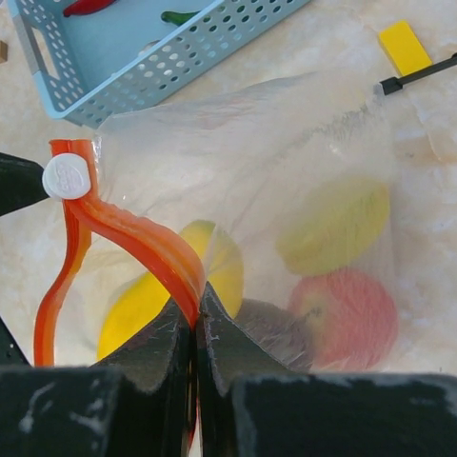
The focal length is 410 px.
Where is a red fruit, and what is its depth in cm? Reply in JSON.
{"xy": [346, 315], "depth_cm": 34.6}
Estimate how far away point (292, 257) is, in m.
0.362
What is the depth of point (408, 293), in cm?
34.4
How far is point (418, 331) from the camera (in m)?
0.337
